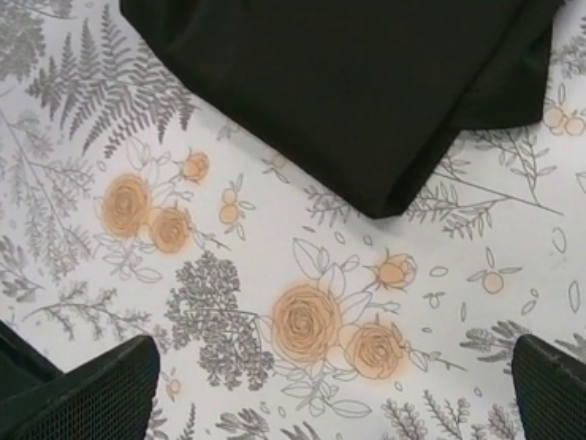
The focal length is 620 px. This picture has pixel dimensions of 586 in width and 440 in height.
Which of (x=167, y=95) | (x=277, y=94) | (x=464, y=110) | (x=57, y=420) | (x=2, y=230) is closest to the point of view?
(x=57, y=420)

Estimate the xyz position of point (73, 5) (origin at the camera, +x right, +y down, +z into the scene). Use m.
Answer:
(-0.150, -0.146, 0.449)

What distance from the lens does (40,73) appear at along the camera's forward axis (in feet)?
1.497

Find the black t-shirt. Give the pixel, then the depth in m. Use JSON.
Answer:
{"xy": [371, 10], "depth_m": 0.316}

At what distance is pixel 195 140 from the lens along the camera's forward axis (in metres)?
0.372

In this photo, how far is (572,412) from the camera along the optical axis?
0.105 m

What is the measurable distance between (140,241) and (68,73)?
13.9 centimetres

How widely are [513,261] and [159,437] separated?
0.720ft

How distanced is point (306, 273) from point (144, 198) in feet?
0.405

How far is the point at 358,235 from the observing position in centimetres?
30.7

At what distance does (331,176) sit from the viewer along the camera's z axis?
30.4 centimetres

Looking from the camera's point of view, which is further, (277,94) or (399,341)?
(277,94)

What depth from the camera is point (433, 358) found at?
0.276 metres

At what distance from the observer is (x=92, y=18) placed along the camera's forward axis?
43.6 centimetres

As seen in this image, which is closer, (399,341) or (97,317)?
(399,341)

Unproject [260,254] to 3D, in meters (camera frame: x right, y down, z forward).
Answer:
(-0.017, 0.019, 0.335)

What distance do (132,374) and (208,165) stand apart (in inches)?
9.52

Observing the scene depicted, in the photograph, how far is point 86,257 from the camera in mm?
403
